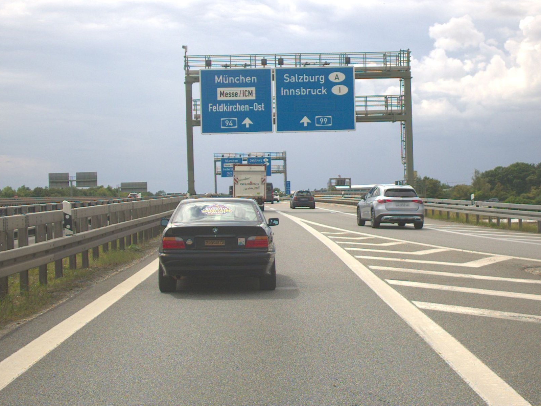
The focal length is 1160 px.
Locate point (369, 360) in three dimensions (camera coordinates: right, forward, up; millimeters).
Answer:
(878, 10286, -1388)

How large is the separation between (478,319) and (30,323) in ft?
16.9

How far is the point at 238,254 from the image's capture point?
1482 centimetres

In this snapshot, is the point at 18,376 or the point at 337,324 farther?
the point at 337,324

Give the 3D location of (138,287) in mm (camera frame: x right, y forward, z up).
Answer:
(-2036, 17916, -1293)

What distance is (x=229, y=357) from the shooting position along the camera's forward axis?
1054 cm

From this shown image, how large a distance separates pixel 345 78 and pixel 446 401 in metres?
68.8

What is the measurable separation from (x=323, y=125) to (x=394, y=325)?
2521 inches

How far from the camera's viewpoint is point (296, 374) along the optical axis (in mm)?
9556

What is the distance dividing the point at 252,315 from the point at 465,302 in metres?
3.07

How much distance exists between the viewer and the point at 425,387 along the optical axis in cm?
885

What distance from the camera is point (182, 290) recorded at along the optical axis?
16.0 meters

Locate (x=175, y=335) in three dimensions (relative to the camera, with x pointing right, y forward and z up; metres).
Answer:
(-0.99, 12.06, -1.37)

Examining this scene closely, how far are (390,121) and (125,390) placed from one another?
2716 inches

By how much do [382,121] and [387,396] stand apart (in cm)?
6909

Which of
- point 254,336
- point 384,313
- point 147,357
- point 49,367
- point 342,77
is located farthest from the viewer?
point 342,77

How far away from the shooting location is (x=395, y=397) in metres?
8.52

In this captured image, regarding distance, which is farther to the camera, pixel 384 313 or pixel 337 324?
pixel 384 313

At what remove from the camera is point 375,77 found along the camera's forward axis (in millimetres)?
76817

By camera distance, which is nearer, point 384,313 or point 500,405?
point 500,405

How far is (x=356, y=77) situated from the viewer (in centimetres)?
7644

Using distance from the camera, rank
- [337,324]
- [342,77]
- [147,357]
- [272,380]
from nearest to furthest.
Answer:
[272,380], [147,357], [337,324], [342,77]

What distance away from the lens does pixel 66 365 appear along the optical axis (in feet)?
33.2
